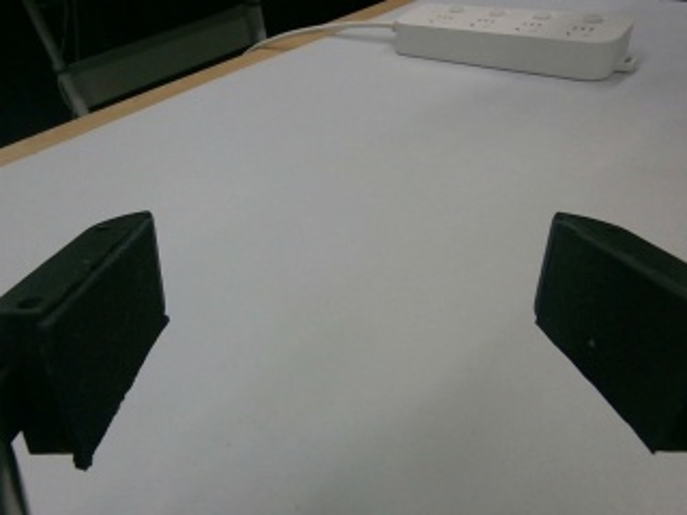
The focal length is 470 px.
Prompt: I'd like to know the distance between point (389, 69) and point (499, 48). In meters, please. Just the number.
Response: 0.102

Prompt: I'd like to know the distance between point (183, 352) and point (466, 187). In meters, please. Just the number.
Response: 0.198

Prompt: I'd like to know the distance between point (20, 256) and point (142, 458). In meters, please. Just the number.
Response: 0.193

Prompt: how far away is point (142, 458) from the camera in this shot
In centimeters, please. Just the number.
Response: 18.7

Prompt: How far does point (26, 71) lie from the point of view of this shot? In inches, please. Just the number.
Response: 55.0

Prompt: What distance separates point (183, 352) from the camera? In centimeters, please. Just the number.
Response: 22.6

